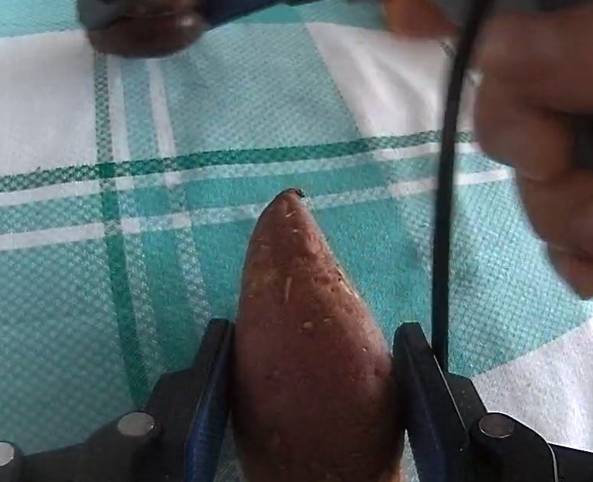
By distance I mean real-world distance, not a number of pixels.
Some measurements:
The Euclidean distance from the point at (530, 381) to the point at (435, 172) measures 0.090 m.
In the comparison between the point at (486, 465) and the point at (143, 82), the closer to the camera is the point at (486, 465).
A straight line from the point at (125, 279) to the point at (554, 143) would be 0.116 m long.
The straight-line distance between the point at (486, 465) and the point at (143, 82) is 0.170 m.
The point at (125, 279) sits 0.133 m from the camera.
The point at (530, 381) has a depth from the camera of 0.146 m.
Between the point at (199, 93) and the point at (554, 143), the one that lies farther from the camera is the point at (199, 93).
